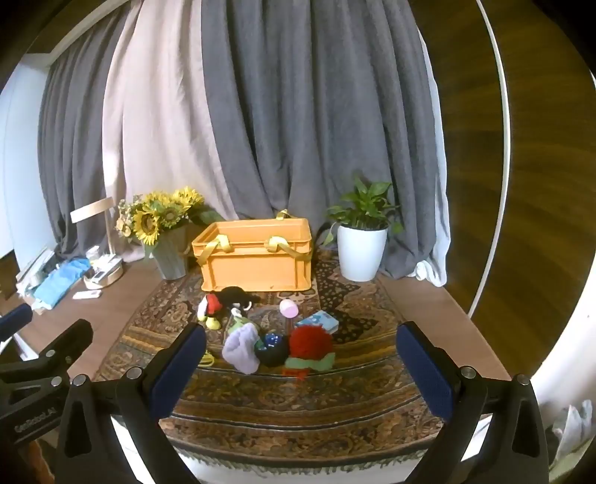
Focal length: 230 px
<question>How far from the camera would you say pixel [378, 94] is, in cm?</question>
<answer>49.9</answer>
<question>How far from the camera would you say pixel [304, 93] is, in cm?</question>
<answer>51.0</answer>
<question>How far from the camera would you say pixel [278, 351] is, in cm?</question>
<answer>34.7</answer>
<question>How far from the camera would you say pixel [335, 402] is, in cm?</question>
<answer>29.7</answer>
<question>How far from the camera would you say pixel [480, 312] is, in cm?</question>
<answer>40.8</answer>
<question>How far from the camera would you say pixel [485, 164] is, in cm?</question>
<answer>36.2</answer>
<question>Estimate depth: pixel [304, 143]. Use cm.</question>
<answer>57.9</answer>
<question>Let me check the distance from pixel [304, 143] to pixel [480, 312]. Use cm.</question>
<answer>62.9</answer>
